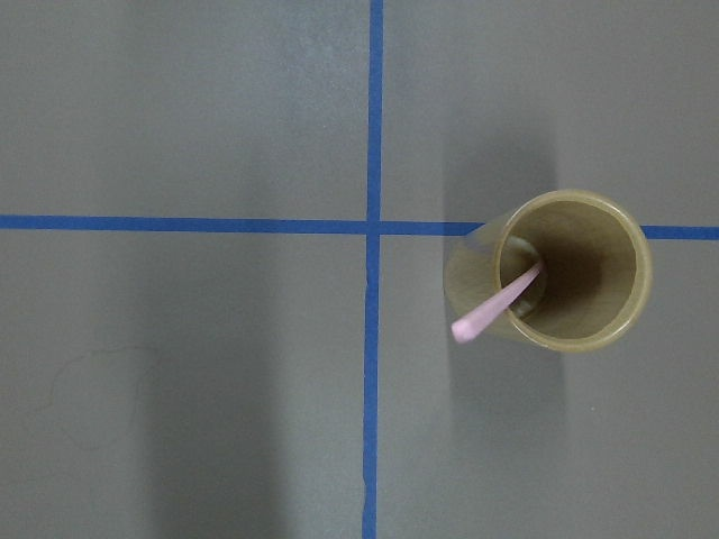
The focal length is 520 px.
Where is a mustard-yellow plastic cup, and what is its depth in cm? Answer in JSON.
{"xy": [574, 270], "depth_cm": 34.2}
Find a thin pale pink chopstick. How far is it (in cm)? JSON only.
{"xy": [495, 303], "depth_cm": 22.6}
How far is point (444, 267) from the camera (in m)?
0.387
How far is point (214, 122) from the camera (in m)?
0.386
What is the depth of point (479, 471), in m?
0.380
